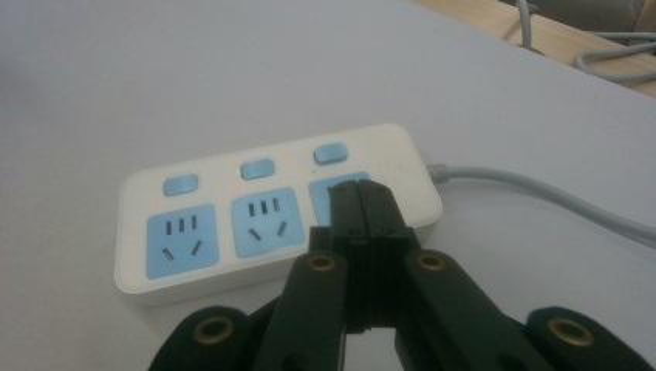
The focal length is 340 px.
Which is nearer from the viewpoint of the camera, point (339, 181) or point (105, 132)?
point (339, 181)

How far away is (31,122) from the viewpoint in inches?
9.54

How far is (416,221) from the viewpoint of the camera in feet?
0.57

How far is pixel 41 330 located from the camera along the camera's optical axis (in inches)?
6.76

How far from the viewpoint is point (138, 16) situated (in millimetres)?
308

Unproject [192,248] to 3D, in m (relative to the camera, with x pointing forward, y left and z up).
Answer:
(0.163, 0.066, -0.031)

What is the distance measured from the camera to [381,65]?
281mm

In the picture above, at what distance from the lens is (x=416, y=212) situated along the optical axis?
0.18 metres

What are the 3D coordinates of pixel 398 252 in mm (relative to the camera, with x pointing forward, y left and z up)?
(83, -17, -17)

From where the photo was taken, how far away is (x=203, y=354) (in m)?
0.05

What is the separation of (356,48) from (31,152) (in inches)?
10.06

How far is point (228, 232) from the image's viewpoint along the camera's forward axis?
0.550ft

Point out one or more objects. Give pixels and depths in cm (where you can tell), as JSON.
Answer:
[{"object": "power strip", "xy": [232, 224], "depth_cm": 17.0}, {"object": "grey cable", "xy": [545, 192]}]

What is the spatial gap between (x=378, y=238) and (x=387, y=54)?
0.24 m

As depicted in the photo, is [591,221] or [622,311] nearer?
[622,311]

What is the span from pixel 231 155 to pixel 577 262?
21.0cm

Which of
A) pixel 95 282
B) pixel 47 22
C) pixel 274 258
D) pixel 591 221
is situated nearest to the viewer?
pixel 274 258

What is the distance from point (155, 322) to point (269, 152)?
109 mm
